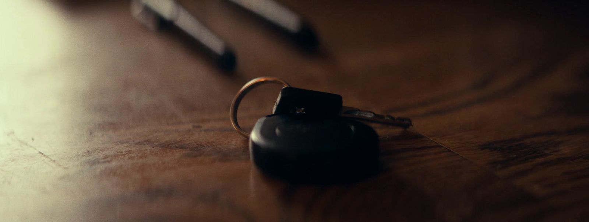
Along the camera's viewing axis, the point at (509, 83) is 16 inches out.
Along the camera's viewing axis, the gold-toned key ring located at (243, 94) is 13 inches out.
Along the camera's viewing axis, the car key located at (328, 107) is 12 inches out.
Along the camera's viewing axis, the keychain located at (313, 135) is 11 inches out.
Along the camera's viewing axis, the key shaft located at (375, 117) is 12 inches out.
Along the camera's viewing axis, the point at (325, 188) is 11 inches out.
